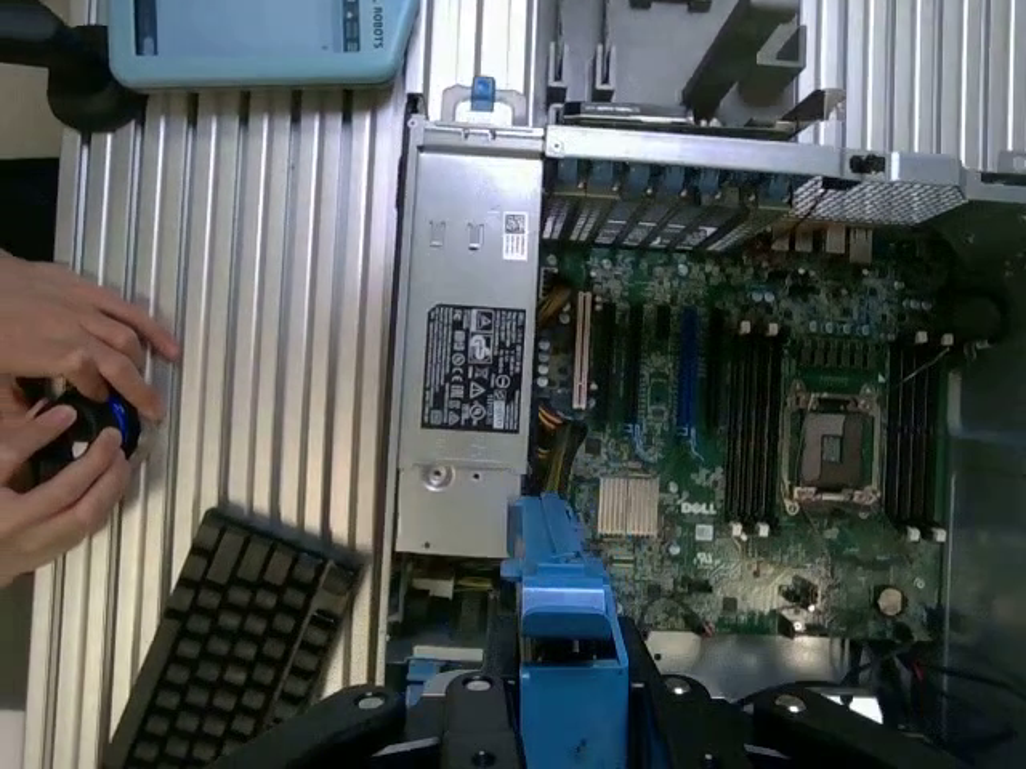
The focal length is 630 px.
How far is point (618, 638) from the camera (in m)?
0.11
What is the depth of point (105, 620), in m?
0.48
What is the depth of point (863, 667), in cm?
48.7
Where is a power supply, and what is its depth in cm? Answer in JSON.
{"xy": [467, 369], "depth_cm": 32.7}
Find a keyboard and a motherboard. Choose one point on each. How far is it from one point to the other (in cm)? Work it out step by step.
Keyboard: at (223, 657), depth ≈ 44.8 cm
Motherboard: at (755, 433), depth ≈ 48.0 cm
Difference in the image plane ≈ 42.3 cm
Depth difference = 48.0 - 44.8 = 3.2 cm
Distance = √(difference in the image plane² + depth difference²) = √(42.3² + 3.2²) = 42.4 cm
